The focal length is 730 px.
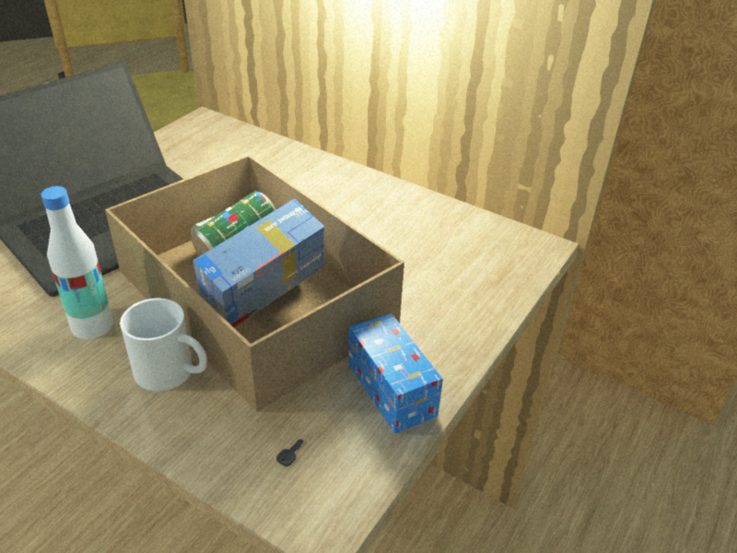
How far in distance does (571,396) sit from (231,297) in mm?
1370

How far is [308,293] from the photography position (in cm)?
113.5

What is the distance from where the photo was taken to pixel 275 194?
1206mm

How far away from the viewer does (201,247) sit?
1091 mm

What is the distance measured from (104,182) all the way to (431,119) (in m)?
0.61

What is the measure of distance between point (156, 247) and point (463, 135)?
1.834 feet

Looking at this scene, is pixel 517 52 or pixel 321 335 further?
pixel 517 52

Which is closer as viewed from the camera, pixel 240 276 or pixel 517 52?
pixel 240 276

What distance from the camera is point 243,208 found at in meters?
1.09

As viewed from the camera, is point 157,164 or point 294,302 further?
point 157,164

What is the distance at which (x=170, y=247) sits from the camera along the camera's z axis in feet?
3.97

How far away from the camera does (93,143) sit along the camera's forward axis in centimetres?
131.6

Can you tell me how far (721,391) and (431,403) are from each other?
1.30 metres

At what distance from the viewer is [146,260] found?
3.414 feet

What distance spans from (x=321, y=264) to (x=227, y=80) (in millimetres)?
652

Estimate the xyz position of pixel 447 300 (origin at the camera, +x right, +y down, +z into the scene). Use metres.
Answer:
(0.123, 0.037, 1.138)

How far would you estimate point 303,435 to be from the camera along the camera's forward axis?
3.042ft

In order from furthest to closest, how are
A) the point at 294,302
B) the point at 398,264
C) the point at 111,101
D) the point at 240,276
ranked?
the point at 111,101 > the point at 294,302 > the point at 398,264 > the point at 240,276

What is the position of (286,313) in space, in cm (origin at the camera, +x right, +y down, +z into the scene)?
(-12.3, 5.6, 109.8)

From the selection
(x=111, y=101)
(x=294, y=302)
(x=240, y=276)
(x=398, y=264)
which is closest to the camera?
(x=240, y=276)

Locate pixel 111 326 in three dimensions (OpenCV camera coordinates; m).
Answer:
(-0.378, 0.074, 1.069)

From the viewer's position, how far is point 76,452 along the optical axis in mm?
1855

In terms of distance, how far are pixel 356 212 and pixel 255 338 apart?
36.1 cm
